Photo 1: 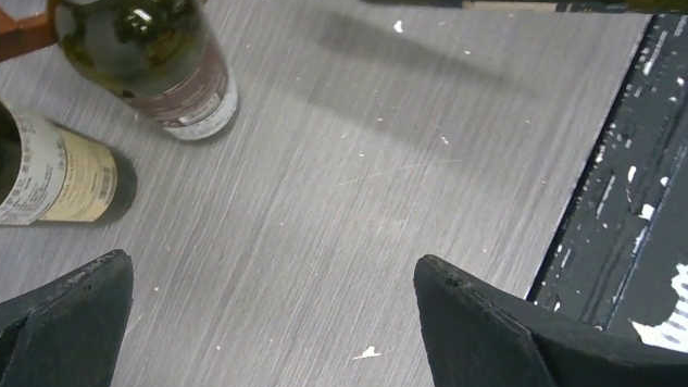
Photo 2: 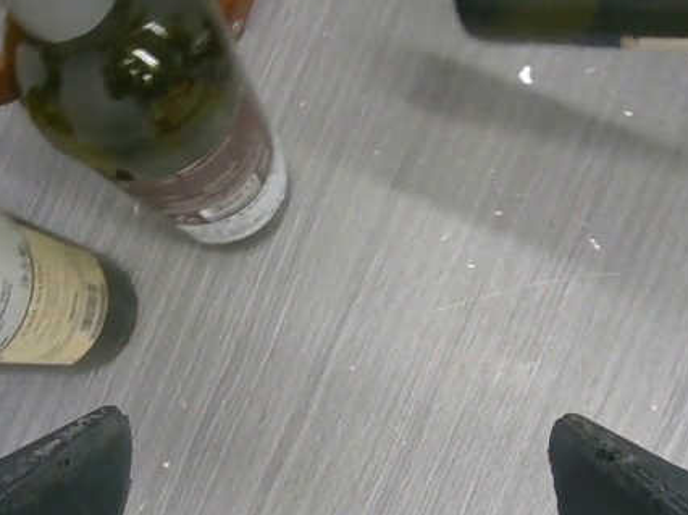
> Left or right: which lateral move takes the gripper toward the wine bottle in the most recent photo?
Left
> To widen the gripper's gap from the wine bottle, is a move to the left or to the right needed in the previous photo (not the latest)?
Right
